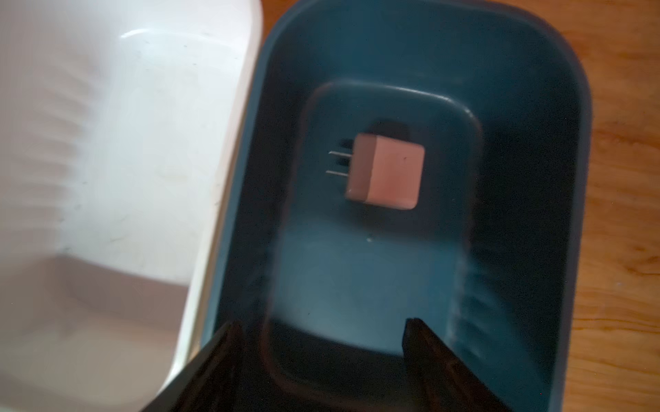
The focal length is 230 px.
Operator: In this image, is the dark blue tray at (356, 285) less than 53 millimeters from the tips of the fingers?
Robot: no
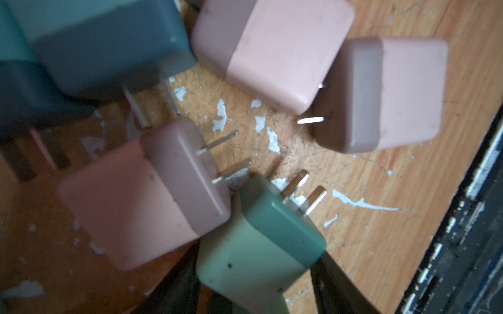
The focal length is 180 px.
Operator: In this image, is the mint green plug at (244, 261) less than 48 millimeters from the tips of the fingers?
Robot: yes
